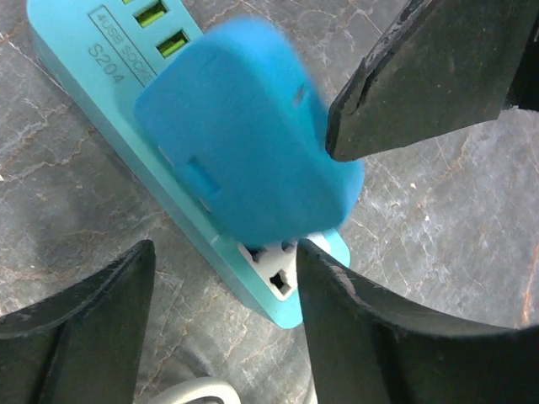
To push the teal power strip at pixel 108,41 closer to the blue folding adapter at pixel 204,108, which way in the camera image should the gripper shove it, right or left? Answer in JSON.
Answer:
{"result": "right"}
With a horizontal ruler's zero at the left edge of the photo, which has the larger reading, the blue folding adapter at pixel 204,108 or the teal power strip at pixel 108,41? Answer in JSON.
Answer:
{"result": "the blue folding adapter"}
